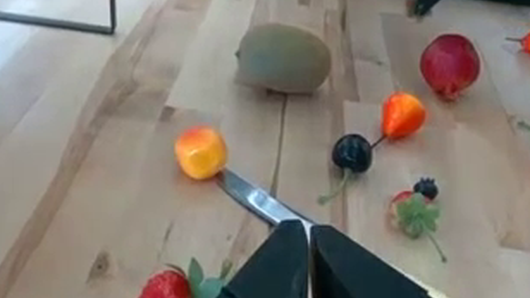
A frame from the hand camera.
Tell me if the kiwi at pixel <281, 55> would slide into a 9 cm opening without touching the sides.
Yes
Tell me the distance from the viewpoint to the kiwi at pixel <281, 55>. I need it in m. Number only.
0.415
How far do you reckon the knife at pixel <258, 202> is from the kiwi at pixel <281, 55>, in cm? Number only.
13.5
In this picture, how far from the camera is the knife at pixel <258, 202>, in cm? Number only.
32.6
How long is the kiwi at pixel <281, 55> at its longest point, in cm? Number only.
7.1
